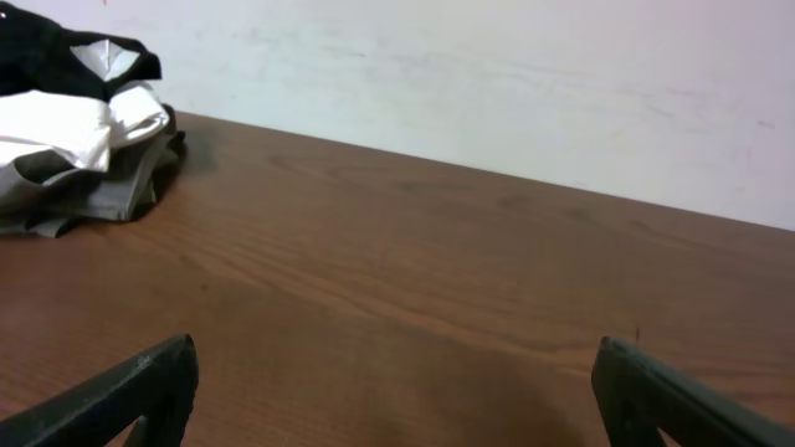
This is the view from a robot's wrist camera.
[request] From the tips of the fingers, how far forward along the approach axis is the white garment near (78, 126)?
[reply] I'd say 12.2 inches.
[request] My fingers vs the white garment near (78, 126): how far apart, left to right?
[reply] Close to 11.9 inches to the left.
